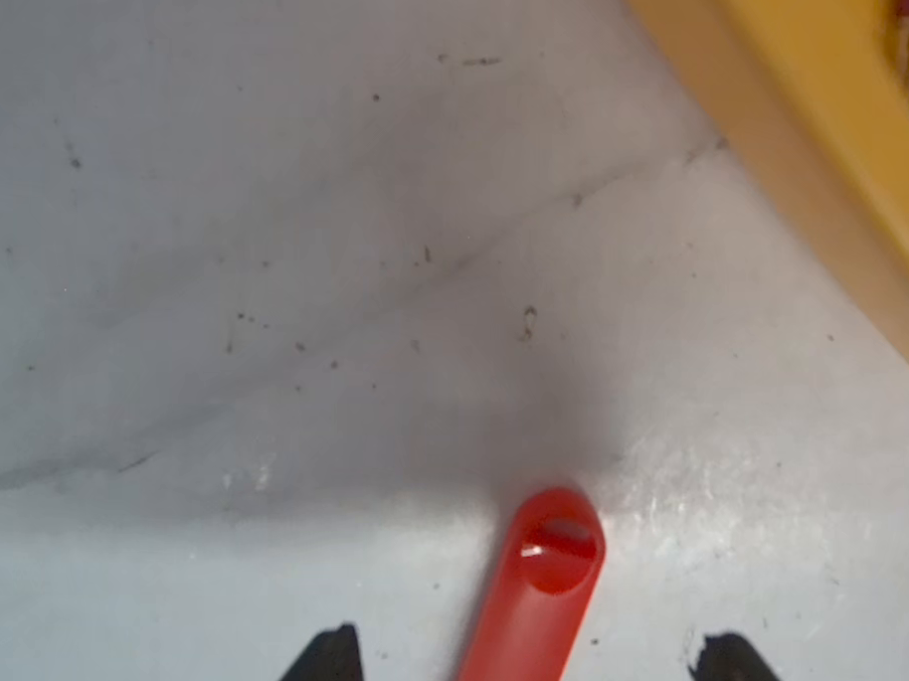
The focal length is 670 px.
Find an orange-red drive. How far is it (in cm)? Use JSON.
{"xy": [537, 592], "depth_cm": 11.5}
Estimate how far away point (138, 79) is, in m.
0.098
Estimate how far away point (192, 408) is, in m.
0.110
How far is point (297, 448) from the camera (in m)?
0.113
